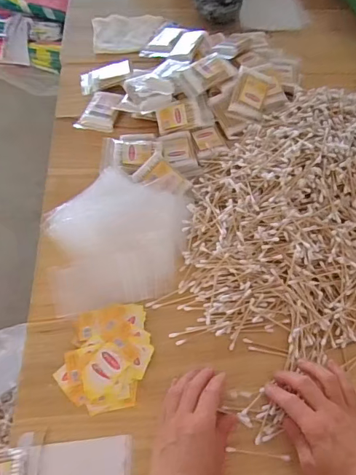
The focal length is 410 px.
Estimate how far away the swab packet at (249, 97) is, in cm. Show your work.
Edge pixels: (256, 71), (241, 119)
Actual size ≈ 8.0 cm
Size in pixels = √((256 − 241)² + (119 − 71)²) = 50 px
Distance = focal length × actual size ÷ size in pixels = 410 × 8.0 ÷ 50 = 65.6 cm
